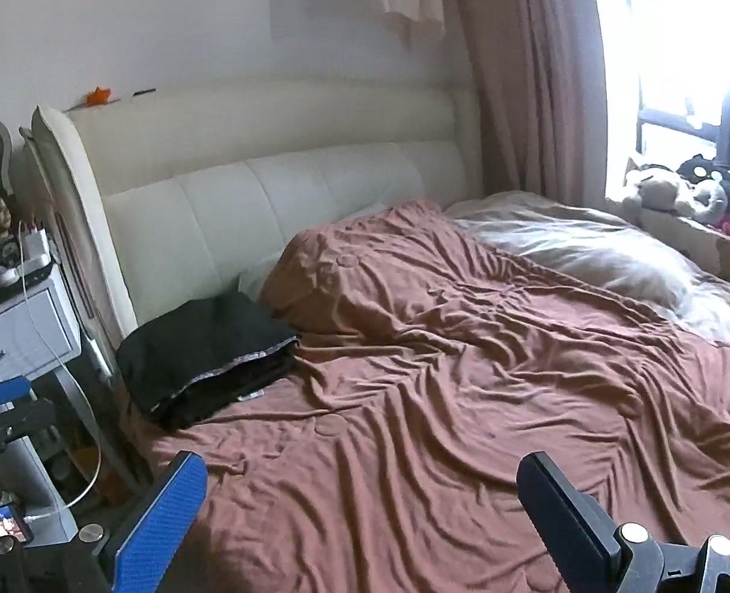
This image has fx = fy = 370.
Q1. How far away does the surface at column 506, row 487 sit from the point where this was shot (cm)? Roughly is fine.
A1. 39cm

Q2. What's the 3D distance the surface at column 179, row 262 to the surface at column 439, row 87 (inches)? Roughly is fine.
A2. 57in

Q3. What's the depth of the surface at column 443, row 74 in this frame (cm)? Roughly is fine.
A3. 163cm

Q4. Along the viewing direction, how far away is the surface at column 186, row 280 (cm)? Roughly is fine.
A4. 93cm

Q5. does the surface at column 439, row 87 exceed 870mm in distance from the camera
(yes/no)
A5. Yes

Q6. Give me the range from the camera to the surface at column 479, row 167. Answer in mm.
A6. 1608mm

